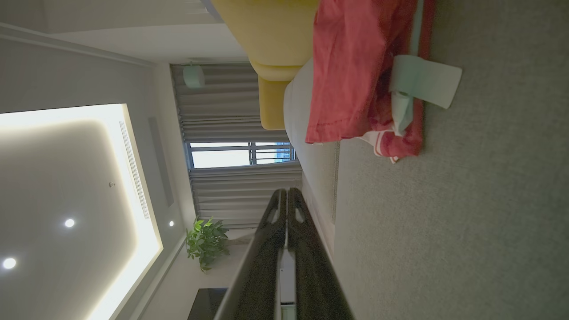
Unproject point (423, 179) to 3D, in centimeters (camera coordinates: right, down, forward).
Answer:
(10.7, 0.1, 16.7)

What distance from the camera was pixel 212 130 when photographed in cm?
373.7

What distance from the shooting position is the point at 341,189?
0.388 meters

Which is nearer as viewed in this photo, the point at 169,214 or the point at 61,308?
the point at 61,308

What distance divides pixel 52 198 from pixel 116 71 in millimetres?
1605

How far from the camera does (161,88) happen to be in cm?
339.6

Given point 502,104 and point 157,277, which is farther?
point 157,277

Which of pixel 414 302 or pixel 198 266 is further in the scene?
pixel 198 266

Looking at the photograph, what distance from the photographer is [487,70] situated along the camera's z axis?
0.379 feet

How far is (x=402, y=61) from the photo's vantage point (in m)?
0.155

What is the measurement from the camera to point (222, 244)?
143.48 inches

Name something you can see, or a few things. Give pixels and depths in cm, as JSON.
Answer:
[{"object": "garment", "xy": [356, 71], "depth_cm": 15.6}]

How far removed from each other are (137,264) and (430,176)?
3.839 m

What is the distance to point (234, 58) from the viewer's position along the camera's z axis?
3065 mm

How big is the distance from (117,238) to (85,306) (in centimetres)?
79.1

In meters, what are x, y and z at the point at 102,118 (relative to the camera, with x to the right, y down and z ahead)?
(-2.108, -0.679, 2.467)

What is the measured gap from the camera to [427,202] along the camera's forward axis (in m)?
0.164

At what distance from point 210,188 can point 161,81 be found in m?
1.927
